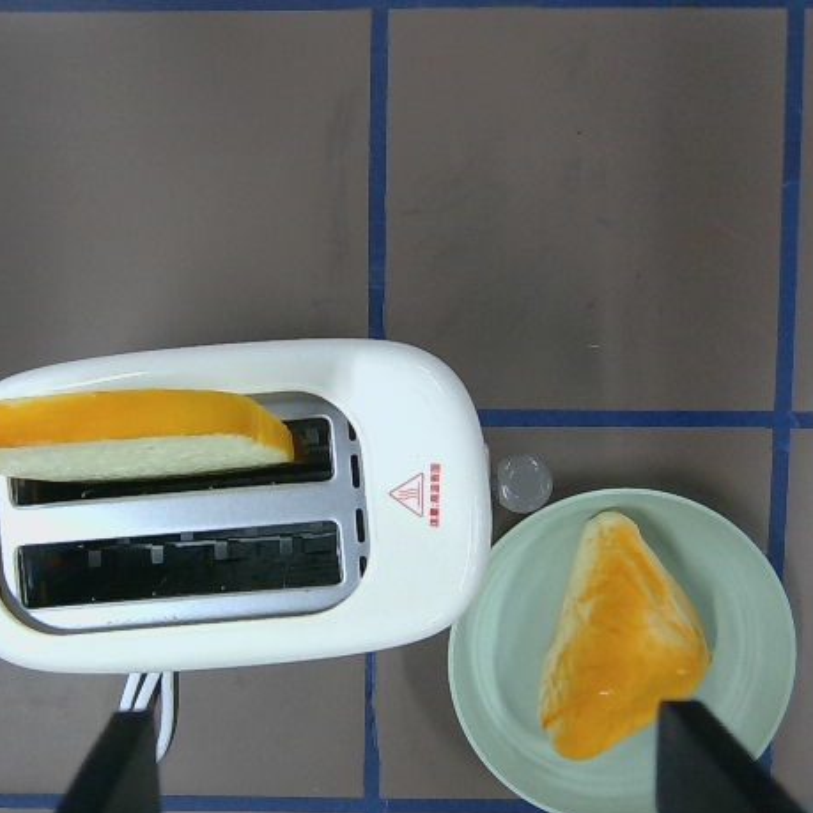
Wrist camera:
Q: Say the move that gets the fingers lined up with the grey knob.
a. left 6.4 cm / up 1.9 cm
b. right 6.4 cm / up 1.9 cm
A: b.
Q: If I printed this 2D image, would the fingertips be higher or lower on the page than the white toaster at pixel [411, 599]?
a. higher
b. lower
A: b.
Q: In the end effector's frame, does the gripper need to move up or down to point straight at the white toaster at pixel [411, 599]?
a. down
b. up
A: a.
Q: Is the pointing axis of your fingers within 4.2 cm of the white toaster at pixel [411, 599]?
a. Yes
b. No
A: a.
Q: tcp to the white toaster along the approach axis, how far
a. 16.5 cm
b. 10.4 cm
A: a.
